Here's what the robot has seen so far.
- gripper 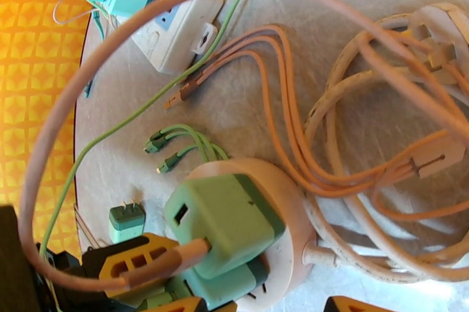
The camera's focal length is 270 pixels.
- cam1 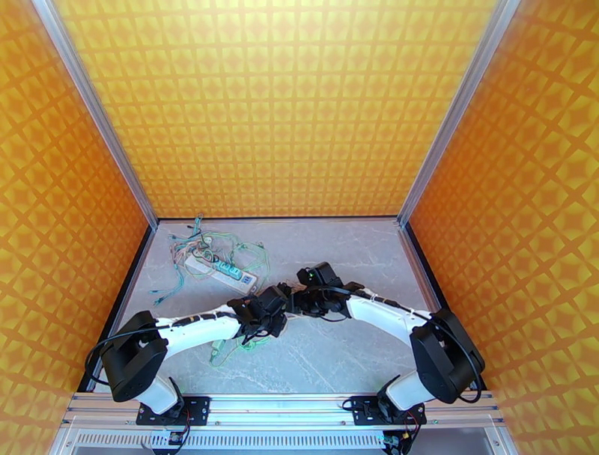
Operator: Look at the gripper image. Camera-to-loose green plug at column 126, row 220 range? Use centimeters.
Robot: About 27.0 cm
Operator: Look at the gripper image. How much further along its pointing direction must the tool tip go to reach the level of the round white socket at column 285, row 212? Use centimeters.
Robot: About 5.3 cm
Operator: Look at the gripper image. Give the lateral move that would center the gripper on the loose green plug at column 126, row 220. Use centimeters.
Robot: Left: 15.8 cm
